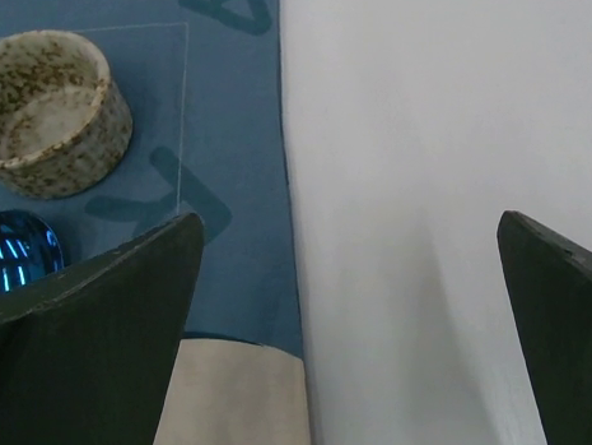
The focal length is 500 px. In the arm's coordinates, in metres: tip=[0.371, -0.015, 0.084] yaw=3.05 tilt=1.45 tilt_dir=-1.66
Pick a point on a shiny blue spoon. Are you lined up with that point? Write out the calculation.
Shiny blue spoon: at (13, 249)
Spot straight below the gripper: (354, 295)
Gap right in the picture ≈ -0.128 m
Gap up in the picture ≈ 0.008 m
Picture right, in the arm's axes = (cos(yaw), sin(yaw)) = (cos(3.05), sin(3.05)) = (-0.996, 0.091)
Picture up, in the arm's axes = (-sin(yaw), cos(yaw)) = (-0.091, -0.996)
Move = gap right × picture right + gap up × picture up = -0.128 × (-0.996, 0.091) + 0.008 × (-0.091, -0.996) = (0.127, -0.020) m
Target = tip + move = (0.371, -0.015) + (0.127, -0.020) = (0.498, -0.035) m
Length of the move = √(0.127² + (-0.020)²) = 0.129 m
Lined up (within 0.02 m)? 0.129 ≥ 0.02, so no
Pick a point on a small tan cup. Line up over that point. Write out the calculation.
Small tan cup: at (45, 123)
Spot straight below the gripper: (354, 295)
Gap right in the picture ≈ -0.150 m
Gap up in the picture ≈ 0.080 m
Picture right, in the arm's axes = (cos(yaw), sin(yaw)) = (cos(3.05), sin(3.05)) = (-0.996, 0.091)
Picture up, in the arm's axes = (-sin(yaw), cos(yaw)) = (-0.091, -0.996)
Move = gap right × picture right + gap up × picture up = -0.150 × (-0.996, 0.091) + 0.080 × (-0.091, -0.996) = (0.142, -0.093) m
Target = tip + move = (0.371, -0.015) + (0.142, -0.093) = (0.513, -0.108) m
Length of the move = √(0.142² + (-0.093)²) = 0.170 m
Lined up before moving (within 0.02 m)? 0.170 ≥ 0.02, so no
